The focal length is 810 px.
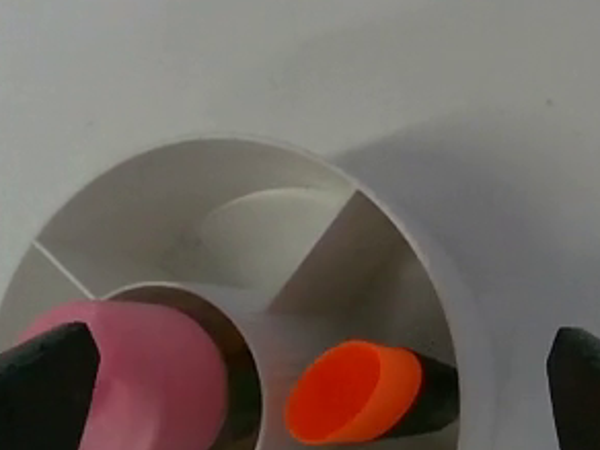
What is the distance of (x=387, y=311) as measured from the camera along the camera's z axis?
29.0 cm

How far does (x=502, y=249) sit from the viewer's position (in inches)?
11.37

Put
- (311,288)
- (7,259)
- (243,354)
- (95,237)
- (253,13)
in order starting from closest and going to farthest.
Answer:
1. (243,354)
2. (311,288)
3. (95,237)
4. (253,13)
5. (7,259)

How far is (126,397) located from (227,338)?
3.9 cm

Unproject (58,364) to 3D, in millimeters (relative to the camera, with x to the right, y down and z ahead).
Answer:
(-40, 23, 137)

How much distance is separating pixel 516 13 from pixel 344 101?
73 mm

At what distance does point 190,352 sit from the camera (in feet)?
0.575

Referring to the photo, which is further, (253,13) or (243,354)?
(253,13)

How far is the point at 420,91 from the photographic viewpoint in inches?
12.14

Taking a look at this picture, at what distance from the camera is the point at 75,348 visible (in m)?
0.146

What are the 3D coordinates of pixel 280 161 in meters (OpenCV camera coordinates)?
(-0.006, -0.020, 0.251)

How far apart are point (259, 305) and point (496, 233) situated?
0.375 feet

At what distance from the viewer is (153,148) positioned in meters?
0.242

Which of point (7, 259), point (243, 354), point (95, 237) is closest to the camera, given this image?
point (243, 354)

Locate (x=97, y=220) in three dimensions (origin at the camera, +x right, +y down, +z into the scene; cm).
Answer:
(-6.3, -0.1, 25.9)

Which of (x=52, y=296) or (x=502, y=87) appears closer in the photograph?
(x=52, y=296)

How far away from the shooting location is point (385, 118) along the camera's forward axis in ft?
1.024

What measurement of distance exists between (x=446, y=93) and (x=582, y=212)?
0.068m

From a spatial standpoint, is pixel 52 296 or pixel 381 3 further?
pixel 381 3

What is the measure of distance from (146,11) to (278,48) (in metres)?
0.067

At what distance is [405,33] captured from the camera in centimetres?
31.4

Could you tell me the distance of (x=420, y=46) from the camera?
12.23 inches

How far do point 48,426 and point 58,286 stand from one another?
0.387 feet
